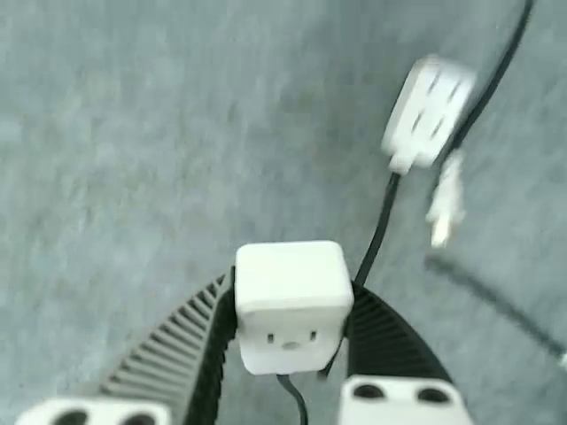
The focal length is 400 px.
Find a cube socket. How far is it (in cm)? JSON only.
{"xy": [291, 305], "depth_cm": 10.8}
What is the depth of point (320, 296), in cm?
10.8
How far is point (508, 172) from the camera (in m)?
0.225
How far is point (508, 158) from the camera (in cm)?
22.3
